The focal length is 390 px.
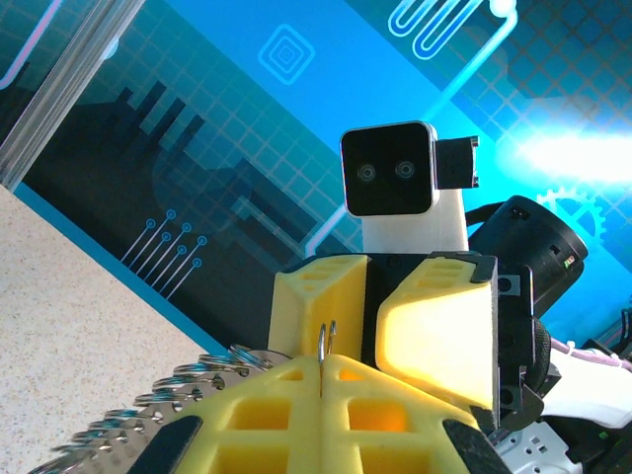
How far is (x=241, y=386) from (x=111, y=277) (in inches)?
26.19

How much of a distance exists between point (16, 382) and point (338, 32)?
2.102 feet

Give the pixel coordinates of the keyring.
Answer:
(326, 342)

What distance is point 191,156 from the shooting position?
0.677 metres

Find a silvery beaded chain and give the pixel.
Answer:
[178, 389]

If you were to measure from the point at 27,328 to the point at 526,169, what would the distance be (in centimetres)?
76.6

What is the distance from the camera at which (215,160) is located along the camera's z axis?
2.216ft

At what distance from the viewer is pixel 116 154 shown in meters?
0.684

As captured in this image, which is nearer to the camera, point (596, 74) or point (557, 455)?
point (557, 455)

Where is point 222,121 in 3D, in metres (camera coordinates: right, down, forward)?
(-0.161, -0.197, 0.662)

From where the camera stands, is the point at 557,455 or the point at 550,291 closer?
the point at 550,291

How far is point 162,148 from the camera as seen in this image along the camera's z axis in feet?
2.222

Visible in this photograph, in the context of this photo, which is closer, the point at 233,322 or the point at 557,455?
the point at 557,455

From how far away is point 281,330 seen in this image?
0.391 ft

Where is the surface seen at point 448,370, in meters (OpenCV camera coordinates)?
(0.034, 0.034, 0.098)

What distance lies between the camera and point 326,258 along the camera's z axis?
16.0 centimetres

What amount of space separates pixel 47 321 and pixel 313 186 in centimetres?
43.5

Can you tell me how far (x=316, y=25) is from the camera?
2.041ft

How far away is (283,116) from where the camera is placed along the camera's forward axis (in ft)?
2.144
